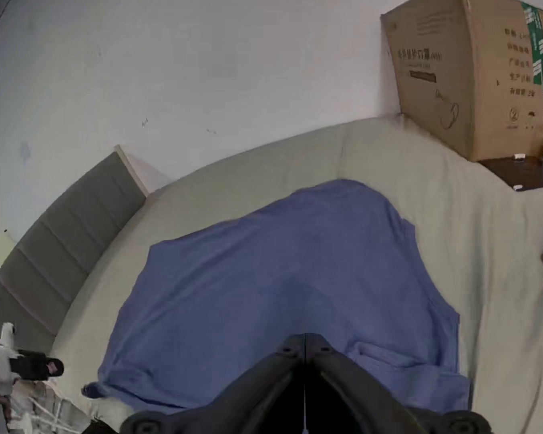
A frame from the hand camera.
1. Could you estimate how far the spot at x=472, y=372 is from the camera?
142 millimetres
2. What's the depth of the spot at x=418, y=79 in this frame?
618 millimetres
3. Which of the spot at x=347, y=346 and the spot at x=497, y=209 is the camera farther from?
the spot at x=497, y=209
4. Depth estimate for the spot at x=487, y=171, please.
385 millimetres
5. How far from the camera would you say the spot at x=422, y=334 is?
211 millimetres
6. Give me the depth of the spot at x=398, y=204.
414 millimetres
